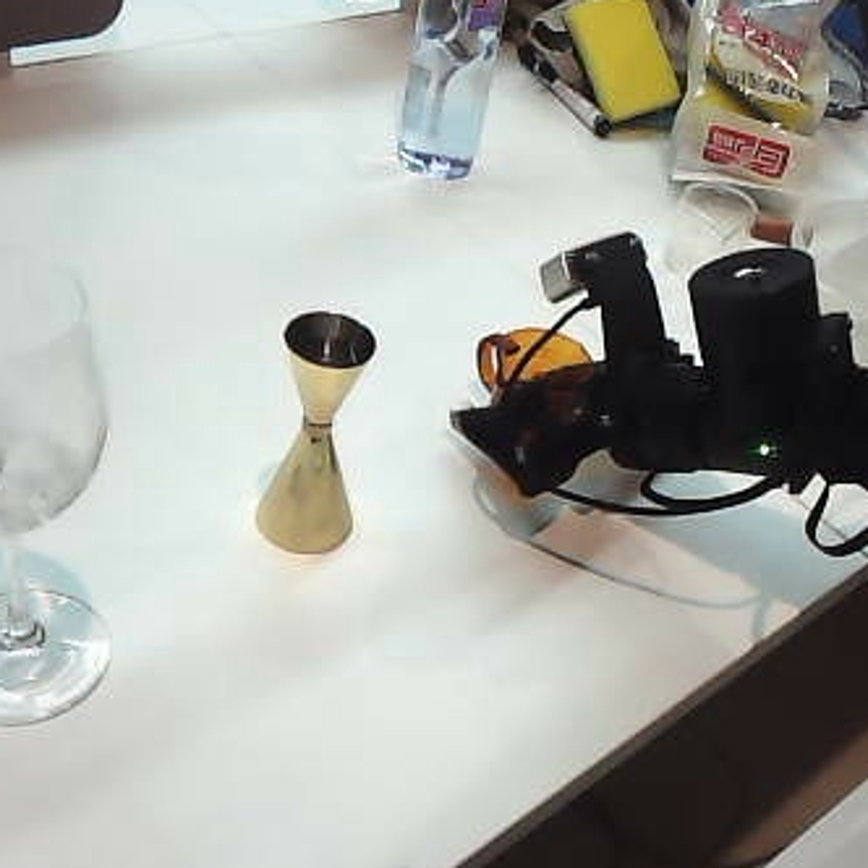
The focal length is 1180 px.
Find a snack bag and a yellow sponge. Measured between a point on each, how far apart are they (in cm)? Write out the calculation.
Snack bag: at (756, 87), depth ≈ 98.1 cm
Yellow sponge: at (618, 43), depth ≈ 103.4 cm
Difference across the image ≈ 12.4 cm
Depth difference = 103.4 - 98.1 = 5.3 cm
Distance = √(difference across the image² + depth difference²) = √(12.4² + 5.3²) = 13.5 cm
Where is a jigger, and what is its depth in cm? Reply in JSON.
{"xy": [304, 518], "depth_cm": 61.9}
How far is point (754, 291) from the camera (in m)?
0.56
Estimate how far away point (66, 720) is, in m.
0.53
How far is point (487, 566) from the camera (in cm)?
64.9
